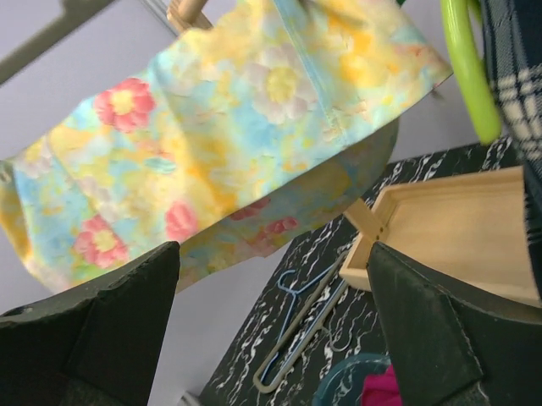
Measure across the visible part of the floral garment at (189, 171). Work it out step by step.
Actual size ≈ 33.3 cm
Edges: (34, 275), (411, 23)
Size in pixels = sqrt((411 - 34)^2 + (275 - 23)^2) = 453 px
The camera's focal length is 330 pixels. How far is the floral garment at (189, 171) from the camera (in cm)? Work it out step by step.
Depth = focal length * actual size / size in pixels = 330 * 33.3 / 453 = 24.3 cm
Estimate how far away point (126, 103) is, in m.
0.24
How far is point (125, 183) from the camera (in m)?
0.25
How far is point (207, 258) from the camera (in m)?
0.32
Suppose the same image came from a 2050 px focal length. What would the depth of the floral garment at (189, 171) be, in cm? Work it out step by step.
Depth = focal length * actual size / size in pixels = 2050 * 33.3 / 453 = 150.7 cm
